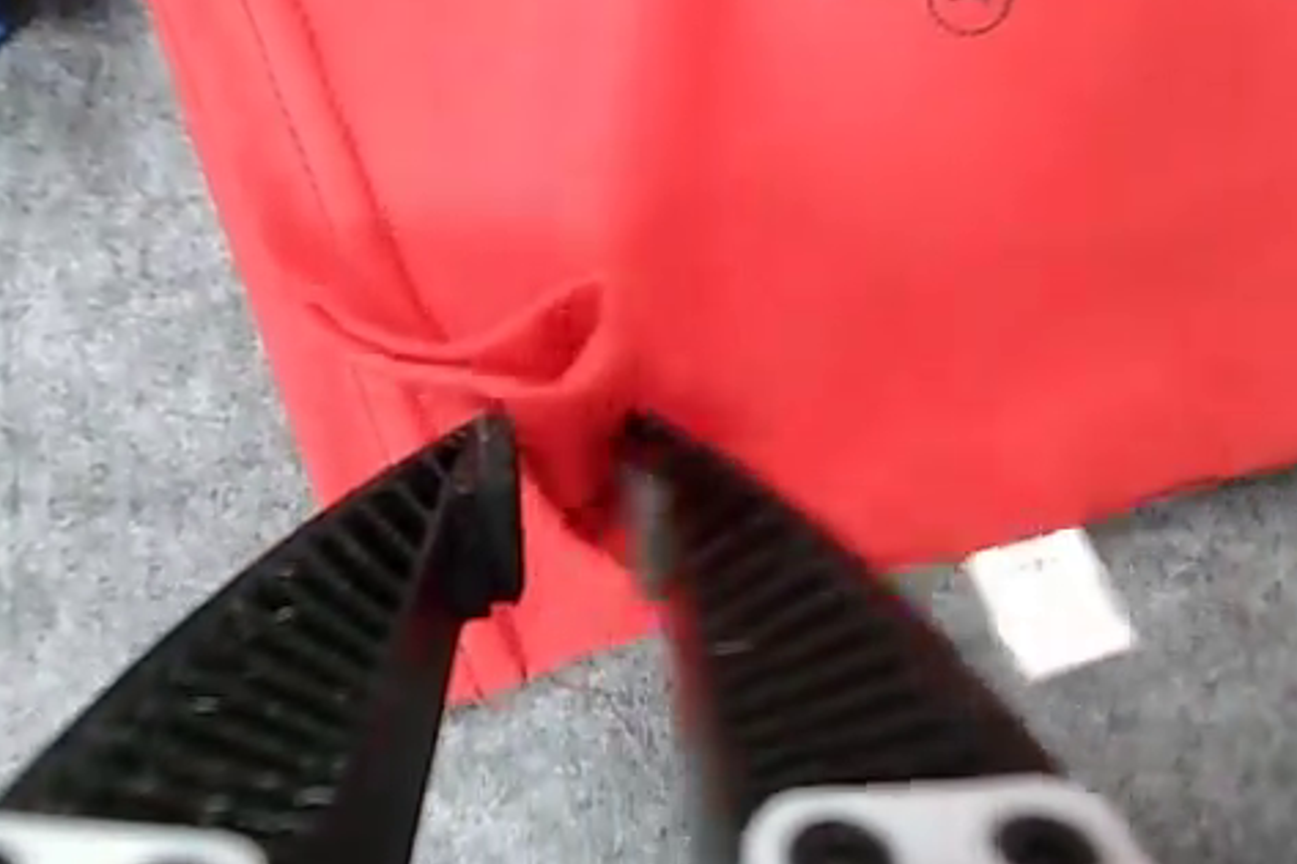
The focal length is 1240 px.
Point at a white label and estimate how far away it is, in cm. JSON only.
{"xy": [1046, 588], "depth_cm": 16.6}
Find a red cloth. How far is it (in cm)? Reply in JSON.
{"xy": [898, 45], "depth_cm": 15.1}
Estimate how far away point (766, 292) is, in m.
0.154
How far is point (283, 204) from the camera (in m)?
0.162
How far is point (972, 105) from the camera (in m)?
0.150
